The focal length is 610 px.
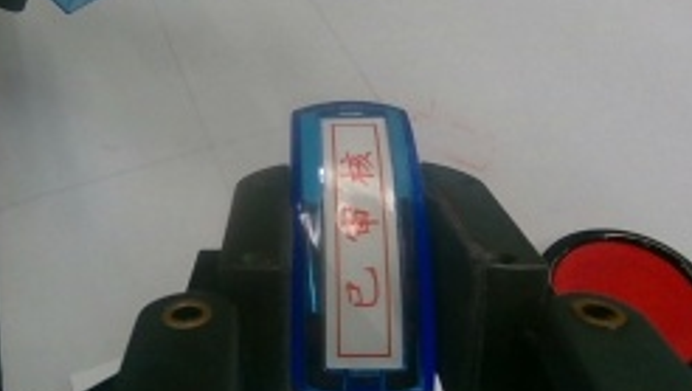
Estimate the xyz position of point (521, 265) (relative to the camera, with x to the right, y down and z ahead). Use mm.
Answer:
(21, 8, 75)

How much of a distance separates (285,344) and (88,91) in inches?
11.55

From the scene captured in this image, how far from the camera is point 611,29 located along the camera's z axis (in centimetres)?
36.8

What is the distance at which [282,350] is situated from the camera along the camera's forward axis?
7.6 centimetres

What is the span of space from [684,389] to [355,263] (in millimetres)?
39

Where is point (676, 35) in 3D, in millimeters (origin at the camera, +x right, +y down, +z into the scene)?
(191, -93, 367)

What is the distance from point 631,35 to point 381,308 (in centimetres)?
34.3

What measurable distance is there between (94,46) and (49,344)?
0.190 m

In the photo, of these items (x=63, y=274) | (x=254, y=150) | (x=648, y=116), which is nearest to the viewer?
(x=63, y=274)

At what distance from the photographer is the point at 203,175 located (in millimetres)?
290

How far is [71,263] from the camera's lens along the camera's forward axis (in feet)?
0.846

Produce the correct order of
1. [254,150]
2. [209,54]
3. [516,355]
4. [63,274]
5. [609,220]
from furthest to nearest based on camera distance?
[209,54] > [254,150] > [609,220] > [63,274] > [516,355]

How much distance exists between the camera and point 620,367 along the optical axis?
6.3cm

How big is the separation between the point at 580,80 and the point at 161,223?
0.233m

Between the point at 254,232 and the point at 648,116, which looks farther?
the point at 648,116

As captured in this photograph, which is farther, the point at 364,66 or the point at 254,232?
the point at 364,66

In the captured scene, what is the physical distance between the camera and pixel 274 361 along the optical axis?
76 millimetres

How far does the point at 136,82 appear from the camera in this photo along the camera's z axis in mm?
331

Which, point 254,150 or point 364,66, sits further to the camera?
point 364,66

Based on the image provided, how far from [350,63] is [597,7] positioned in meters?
0.161

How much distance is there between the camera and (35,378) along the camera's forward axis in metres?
0.226

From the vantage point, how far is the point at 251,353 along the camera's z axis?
75mm

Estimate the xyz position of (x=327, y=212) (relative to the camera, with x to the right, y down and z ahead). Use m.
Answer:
(-0.003, 0.002, 0.084)
